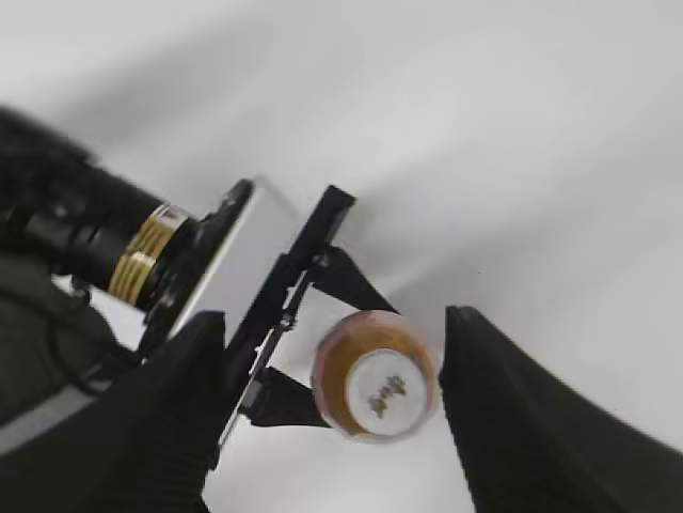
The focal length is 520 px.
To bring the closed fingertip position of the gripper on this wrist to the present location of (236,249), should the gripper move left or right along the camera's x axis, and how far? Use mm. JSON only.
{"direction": "left", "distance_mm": 39}

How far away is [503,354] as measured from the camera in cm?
9.5

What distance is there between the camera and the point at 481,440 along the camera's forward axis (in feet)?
0.314

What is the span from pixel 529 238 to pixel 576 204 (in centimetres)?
4.6

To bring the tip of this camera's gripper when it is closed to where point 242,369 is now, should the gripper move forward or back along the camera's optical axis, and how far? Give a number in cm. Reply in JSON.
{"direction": "forward", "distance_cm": 12.7}

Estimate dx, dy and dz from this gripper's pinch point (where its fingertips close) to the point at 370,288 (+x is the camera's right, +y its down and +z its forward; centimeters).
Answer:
(1.5, 0.2, 15.6)

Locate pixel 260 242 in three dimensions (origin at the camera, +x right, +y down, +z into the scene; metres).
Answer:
(-0.032, 0.002, 0.199)

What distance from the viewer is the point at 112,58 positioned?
453 millimetres

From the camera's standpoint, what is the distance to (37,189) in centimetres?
23.8

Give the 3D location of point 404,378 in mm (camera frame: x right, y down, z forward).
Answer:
(22, 51, 191)

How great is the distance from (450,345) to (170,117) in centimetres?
38.8

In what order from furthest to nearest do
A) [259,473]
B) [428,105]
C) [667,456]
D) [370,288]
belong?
[428,105] → [259,473] → [370,288] → [667,456]

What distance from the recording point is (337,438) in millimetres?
389

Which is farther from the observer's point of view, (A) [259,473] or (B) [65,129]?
(B) [65,129]

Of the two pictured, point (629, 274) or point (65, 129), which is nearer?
point (629, 274)

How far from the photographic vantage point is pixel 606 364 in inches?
15.28

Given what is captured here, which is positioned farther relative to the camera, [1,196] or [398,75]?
[398,75]

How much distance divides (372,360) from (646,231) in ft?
1.019

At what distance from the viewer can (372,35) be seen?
1.461 ft

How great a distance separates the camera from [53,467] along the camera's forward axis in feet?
0.210

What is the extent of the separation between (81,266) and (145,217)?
36mm

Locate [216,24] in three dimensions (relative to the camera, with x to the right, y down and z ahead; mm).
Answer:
(-110, -183, 454)

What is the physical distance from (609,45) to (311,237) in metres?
0.326

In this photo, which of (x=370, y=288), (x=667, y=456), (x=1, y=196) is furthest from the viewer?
(x=370, y=288)

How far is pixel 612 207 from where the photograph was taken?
40.9cm

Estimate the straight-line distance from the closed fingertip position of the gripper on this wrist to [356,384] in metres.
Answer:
0.073
